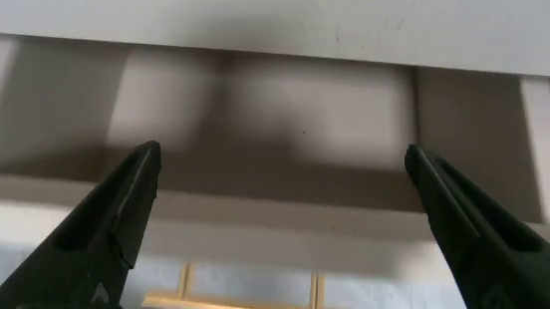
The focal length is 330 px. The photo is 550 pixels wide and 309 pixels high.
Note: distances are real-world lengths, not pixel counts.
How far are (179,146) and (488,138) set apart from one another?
0.955ft

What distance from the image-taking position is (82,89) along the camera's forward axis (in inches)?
11.45

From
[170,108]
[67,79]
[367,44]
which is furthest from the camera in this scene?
[170,108]

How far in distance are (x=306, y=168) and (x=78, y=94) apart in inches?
9.42

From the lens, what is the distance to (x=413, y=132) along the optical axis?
0.375 meters

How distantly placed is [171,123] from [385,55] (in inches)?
10.40

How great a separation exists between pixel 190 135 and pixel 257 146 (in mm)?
78

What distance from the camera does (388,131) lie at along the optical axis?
14.84 inches

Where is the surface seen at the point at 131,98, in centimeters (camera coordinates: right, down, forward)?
(-16.7, -6.5, 37.1)

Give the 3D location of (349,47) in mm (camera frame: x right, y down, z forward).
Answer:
(39, -57, 174)

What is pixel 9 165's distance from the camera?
0.216 metres

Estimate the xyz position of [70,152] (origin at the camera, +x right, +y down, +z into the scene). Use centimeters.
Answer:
(-18.5, -0.2, 28.5)

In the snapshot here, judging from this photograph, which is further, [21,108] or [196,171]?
[196,171]

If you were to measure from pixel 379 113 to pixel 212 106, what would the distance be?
194mm

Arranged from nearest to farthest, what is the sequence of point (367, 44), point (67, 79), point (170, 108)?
1. point (367, 44)
2. point (67, 79)
3. point (170, 108)

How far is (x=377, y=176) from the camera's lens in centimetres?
36.4

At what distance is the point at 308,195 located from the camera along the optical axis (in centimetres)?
36.1

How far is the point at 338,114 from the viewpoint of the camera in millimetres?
383

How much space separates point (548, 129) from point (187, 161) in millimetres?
310

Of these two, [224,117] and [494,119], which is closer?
[494,119]

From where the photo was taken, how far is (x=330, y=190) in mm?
363

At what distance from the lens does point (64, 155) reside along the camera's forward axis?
0.276 meters

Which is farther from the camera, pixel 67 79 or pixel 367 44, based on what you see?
pixel 67 79
